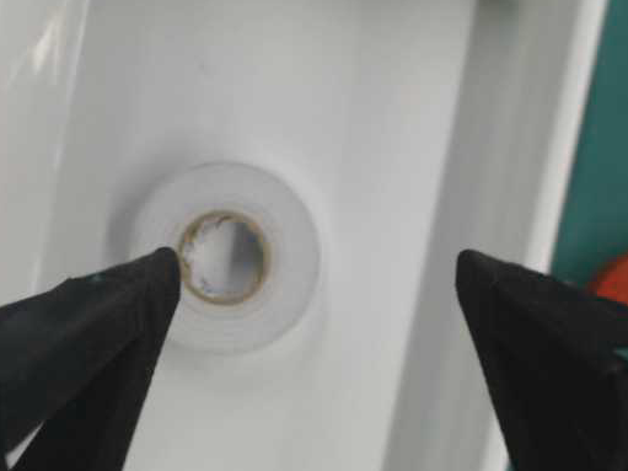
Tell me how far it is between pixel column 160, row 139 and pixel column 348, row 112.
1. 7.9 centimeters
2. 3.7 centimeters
1. 7.9 centimeters
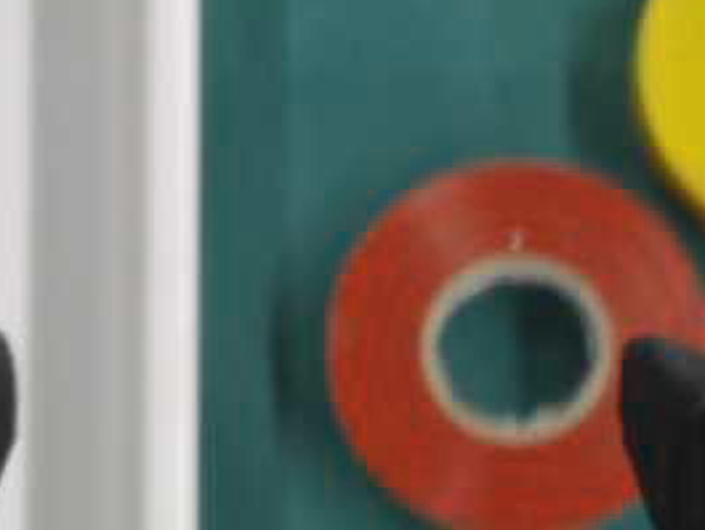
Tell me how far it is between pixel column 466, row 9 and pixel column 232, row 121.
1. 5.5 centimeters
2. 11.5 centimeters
1. 5.5 centimeters
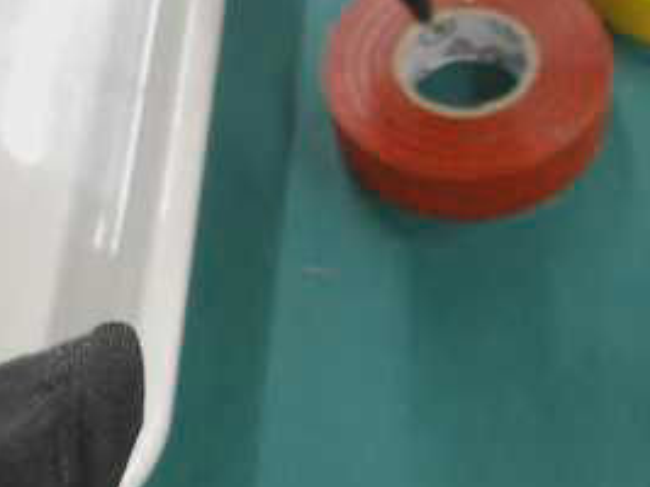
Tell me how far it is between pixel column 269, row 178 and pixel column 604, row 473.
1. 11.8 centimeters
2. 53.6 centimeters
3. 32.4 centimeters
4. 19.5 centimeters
1. 11.8 centimeters
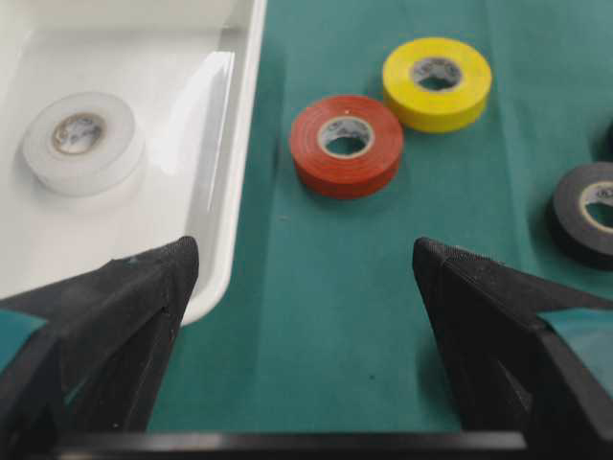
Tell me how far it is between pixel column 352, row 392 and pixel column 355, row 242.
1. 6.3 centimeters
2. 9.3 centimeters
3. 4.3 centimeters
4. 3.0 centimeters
2. 9.3 centimeters
